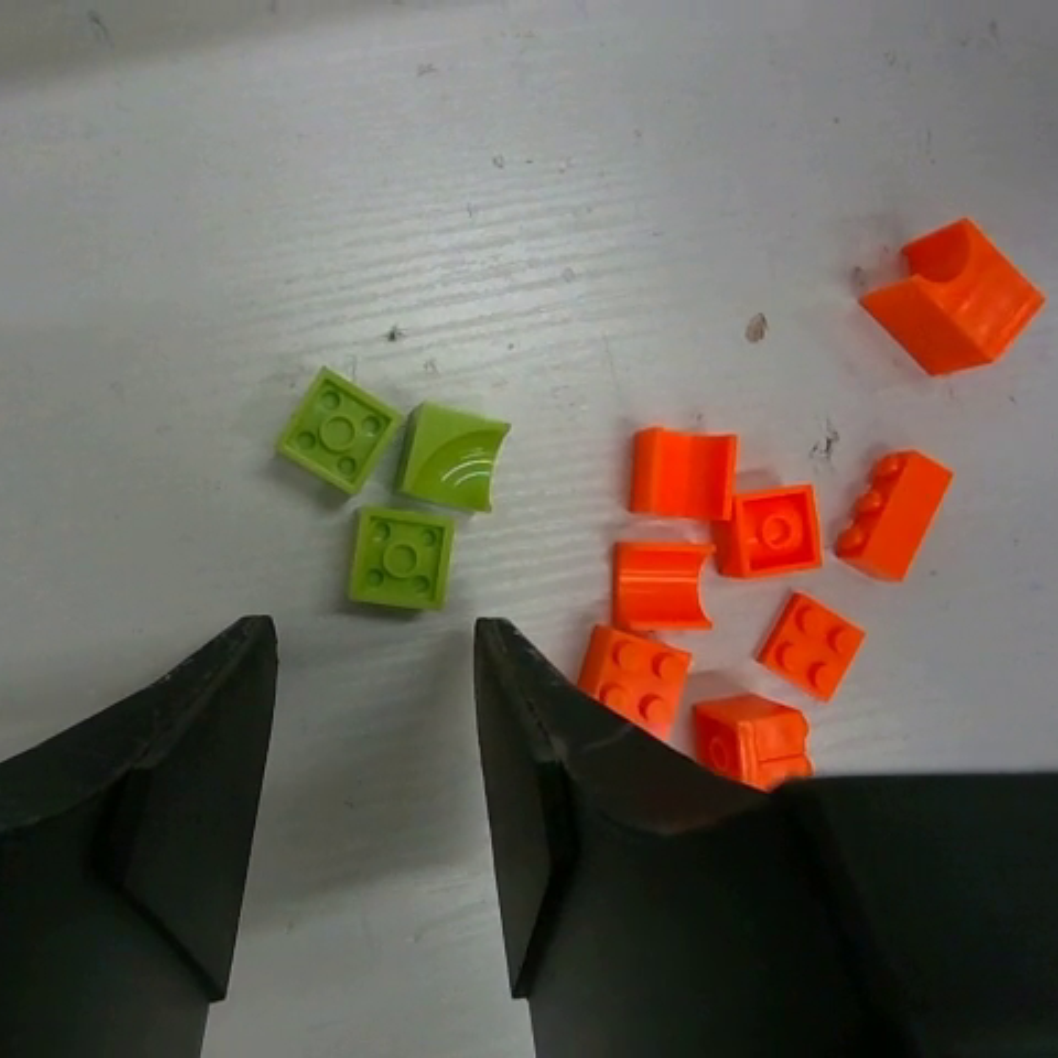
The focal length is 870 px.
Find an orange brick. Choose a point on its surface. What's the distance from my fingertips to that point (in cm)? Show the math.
Where the fingertips would meet: pixel (386, 635), depth ≈ 14.9 cm
Orange brick: pixel (814, 644), depth ≈ 16.6 cm
Ahead = object depth − fingertip depth = 16.6 − 14.9 = 1.7 cm
Right of the fingertips ≈ 8.2 cm
Down from the fingertips ≈ 0.4 cm
Straight-line distance = √(ahead² + right² + down²) = √(1.7² + 8.2² + 0.4²) = 8.4 cm
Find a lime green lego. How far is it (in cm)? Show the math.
Pixel: (402, 545)
Opposite edges: (395, 607), (408, 513)
Size in pixels = √((408 − 395)² + (607 − 513)²) = 95 px
Real size ≈ 1.6 cm
Depth = focal length × real size ÷ size in pixels = 870 × 1.6 ÷ 95 = 14.7 cm
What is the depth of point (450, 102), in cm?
15.6
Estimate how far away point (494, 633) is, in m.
0.13
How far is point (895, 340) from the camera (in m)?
0.17
